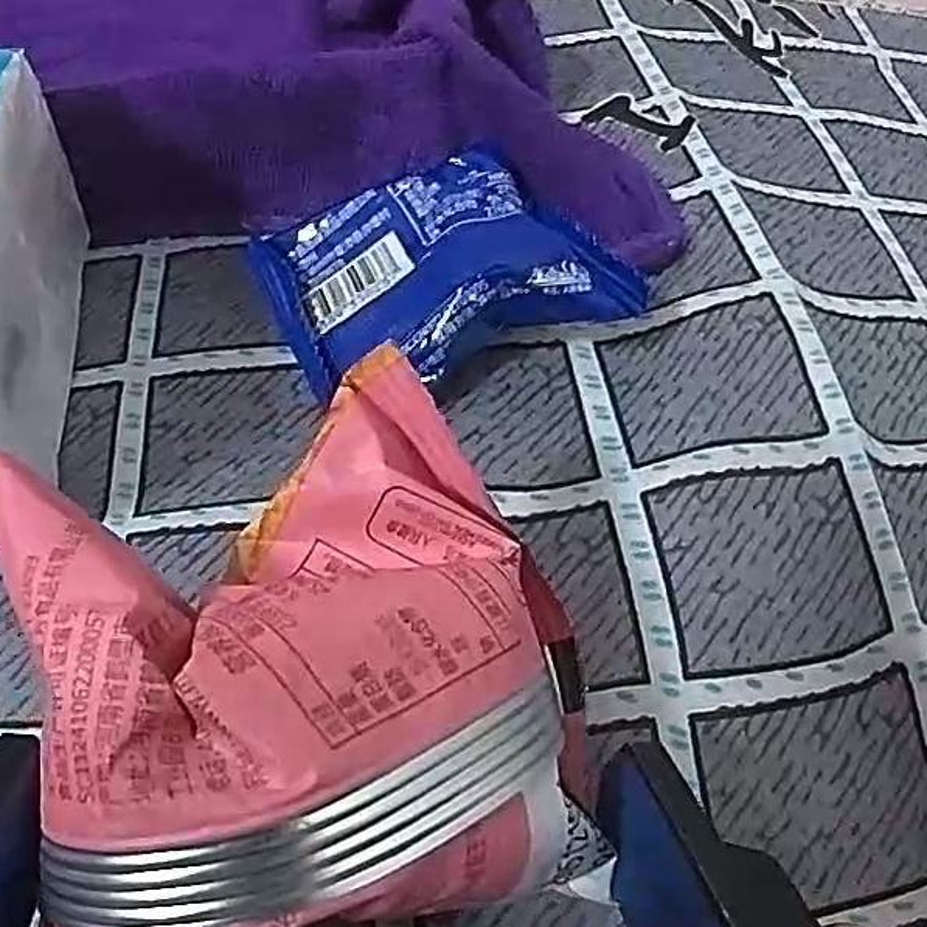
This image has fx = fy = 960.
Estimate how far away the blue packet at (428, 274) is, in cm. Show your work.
Physical span ≈ 5.7 cm
Opposite edges: (280, 325), (572, 225)
Apparent span = √((572 - 280)² + (325 - 225)²) = 309 px
Distance = focal length · physical span / apparent span = 960 · 5.7 / 309 = 17.7 cm
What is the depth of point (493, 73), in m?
0.18
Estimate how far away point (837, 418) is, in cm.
15.5
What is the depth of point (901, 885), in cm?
10.8
